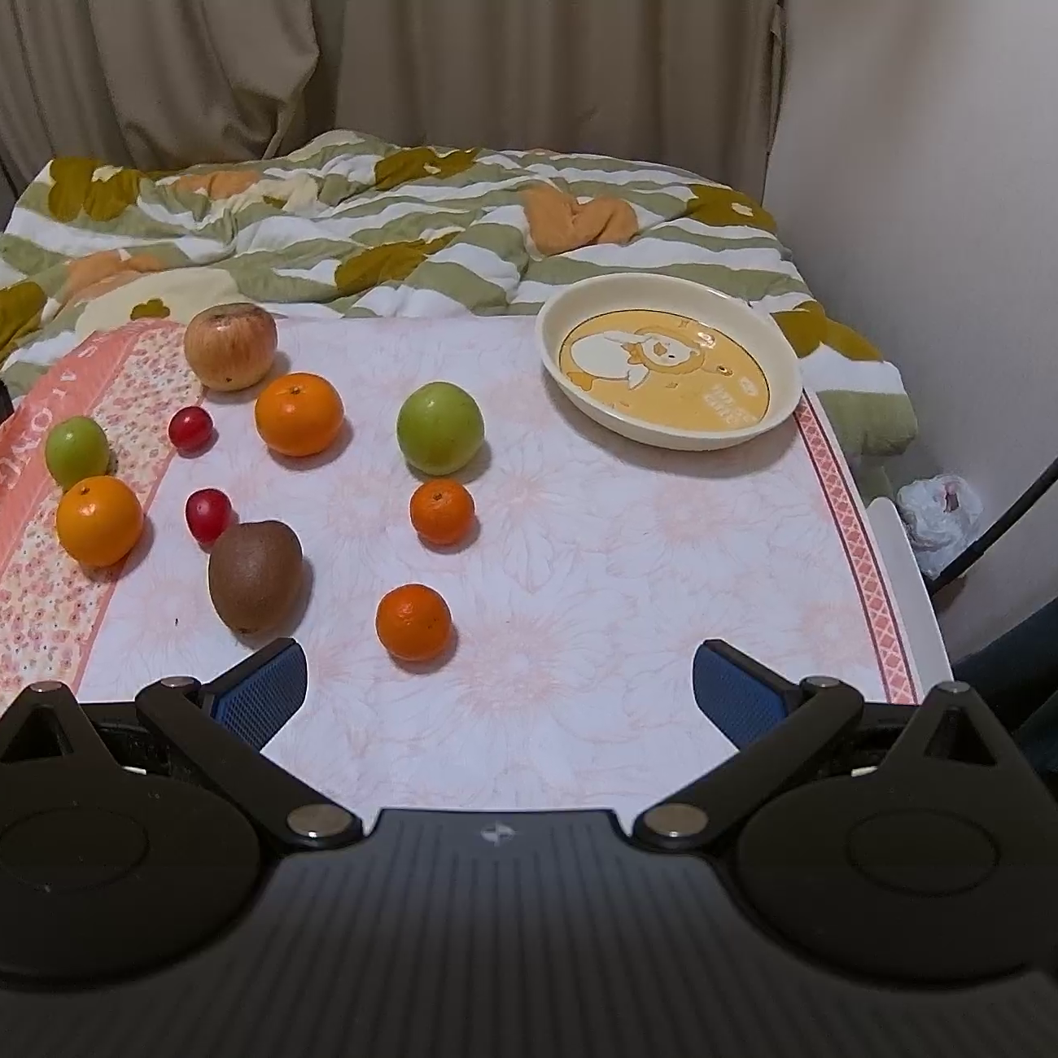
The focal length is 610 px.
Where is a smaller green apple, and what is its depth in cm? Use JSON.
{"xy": [76, 450], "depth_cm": 34.3}
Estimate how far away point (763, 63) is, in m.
1.018
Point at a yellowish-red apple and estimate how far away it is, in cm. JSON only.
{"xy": [231, 347], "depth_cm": 38.9}
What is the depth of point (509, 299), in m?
0.840
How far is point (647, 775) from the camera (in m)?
0.258
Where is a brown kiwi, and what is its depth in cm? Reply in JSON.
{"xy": [255, 576], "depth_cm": 28.5}
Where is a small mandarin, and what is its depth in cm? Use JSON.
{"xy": [443, 511], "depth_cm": 32.6}
